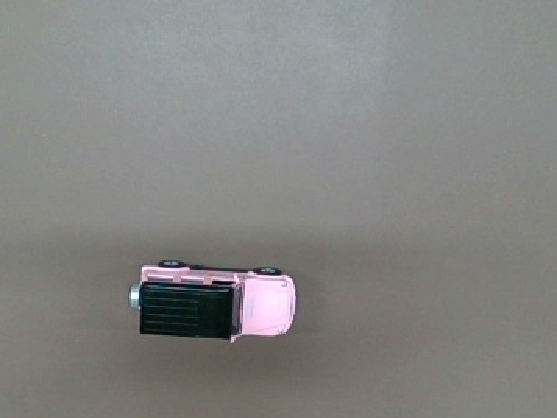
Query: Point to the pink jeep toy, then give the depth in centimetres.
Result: (211, 304), 45.1 centimeters
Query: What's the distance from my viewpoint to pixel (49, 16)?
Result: Roughly 47.4 centimeters.
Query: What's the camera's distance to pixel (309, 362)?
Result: Maybe 52.0 centimeters.
